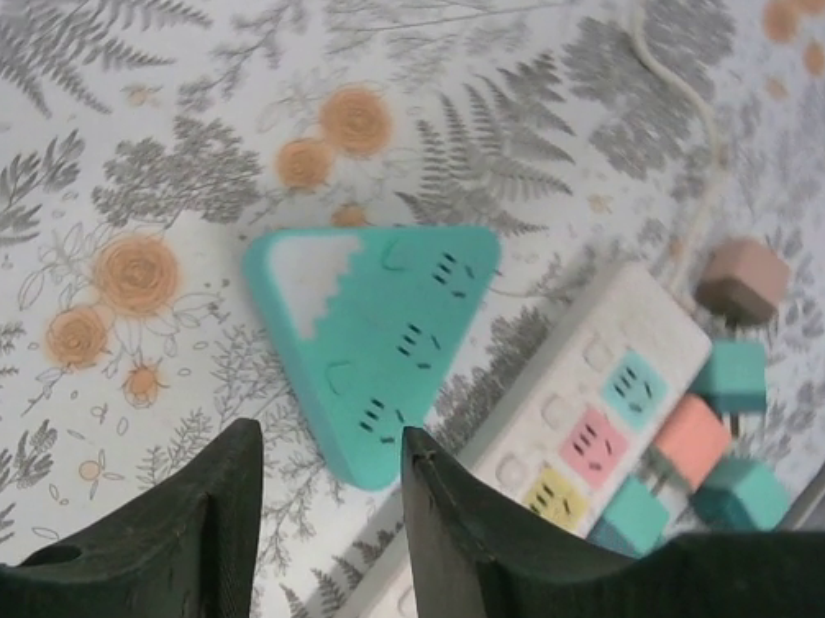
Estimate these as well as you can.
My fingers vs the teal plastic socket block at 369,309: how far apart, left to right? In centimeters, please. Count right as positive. 1.8
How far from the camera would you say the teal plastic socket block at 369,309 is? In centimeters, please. 30.8
